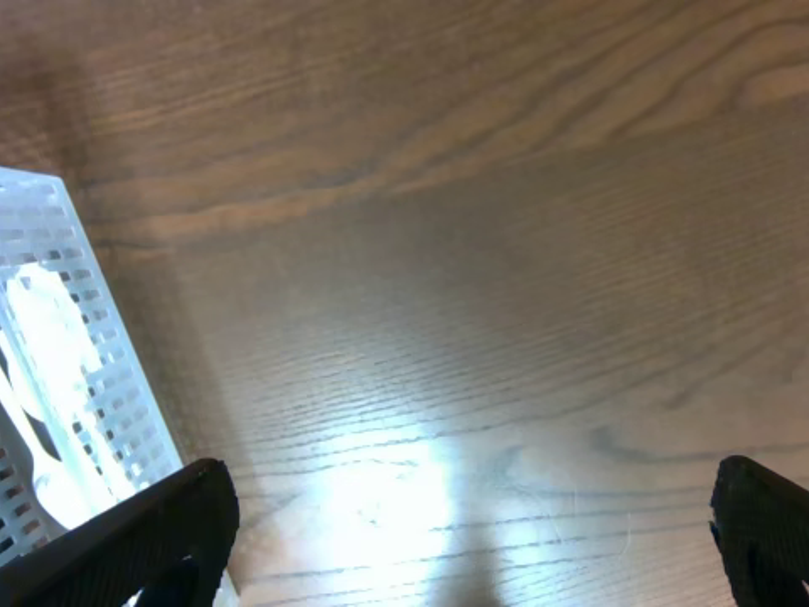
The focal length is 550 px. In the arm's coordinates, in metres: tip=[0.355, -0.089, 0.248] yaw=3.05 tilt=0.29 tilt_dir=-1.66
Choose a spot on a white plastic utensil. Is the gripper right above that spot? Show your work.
White plastic utensil: at (58, 491)
Spot straight below the gripper: (466, 300)
Offset right in the image ≈ -0.278 m
Offset up in the image ≈ -0.132 m
Image right, in the arm's axes = (cos(yaw), sin(yaw)) = (cos(3.05), sin(3.05)) = (-0.996, 0.091)
Image up, in the arm's axes = (-sin(yaw), cos(yaw)) = (-0.091, -0.996)
Move = offset right × image right + offset up × image up = -0.278 × (-0.996, 0.091) + (-0.132) × (-0.091, -0.996) = (0.289, 0.106) m
Target = tip + move = (0.355, -0.089) + (0.289, 0.106) = (0.644, 0.017) m
Distance to move = √(0.289² + 0.106²) = 0.308 m
Lined up (within 0.02 m)? 0.308 ≥ 0.02, so no
